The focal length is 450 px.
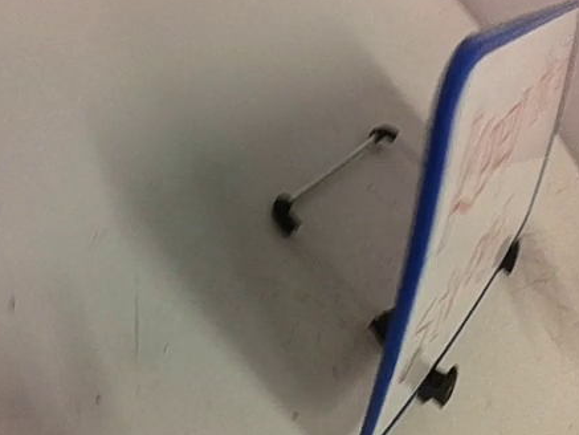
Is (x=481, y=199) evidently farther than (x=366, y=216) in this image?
No

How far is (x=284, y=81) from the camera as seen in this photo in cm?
37.9

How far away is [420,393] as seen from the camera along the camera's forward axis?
27.6 cm

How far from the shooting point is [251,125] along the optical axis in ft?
1.095

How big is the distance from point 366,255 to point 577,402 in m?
0.282

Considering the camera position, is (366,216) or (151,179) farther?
(366,216)

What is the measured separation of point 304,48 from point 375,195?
6.63 inches

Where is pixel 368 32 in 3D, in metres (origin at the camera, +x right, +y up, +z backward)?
(0.096, 0.220, -0.503)

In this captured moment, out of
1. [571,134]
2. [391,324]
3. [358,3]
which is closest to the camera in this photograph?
[391,324]

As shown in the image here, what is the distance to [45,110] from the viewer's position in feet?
0.859

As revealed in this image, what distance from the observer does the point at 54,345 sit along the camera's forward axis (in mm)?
200

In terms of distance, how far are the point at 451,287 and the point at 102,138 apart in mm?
224

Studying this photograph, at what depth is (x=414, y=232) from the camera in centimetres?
12.7

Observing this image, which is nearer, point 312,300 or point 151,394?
point 151,394

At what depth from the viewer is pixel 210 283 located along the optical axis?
0.256 meters

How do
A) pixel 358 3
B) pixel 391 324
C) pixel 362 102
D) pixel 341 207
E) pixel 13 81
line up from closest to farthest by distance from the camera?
pixel 391 324, pixel 13 81, pixel 341 207, pixel 362 102, pixel 358 3

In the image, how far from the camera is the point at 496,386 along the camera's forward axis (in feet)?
1.051

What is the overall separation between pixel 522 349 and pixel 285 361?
0.238 metres

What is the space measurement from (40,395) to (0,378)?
22mm

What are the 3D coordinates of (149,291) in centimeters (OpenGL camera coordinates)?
(-7.7, -4.0, -23.7)

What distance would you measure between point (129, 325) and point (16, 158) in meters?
0.125

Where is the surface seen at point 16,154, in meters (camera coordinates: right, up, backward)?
(-0.165, 0.041, -0.238)

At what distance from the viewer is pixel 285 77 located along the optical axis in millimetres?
383
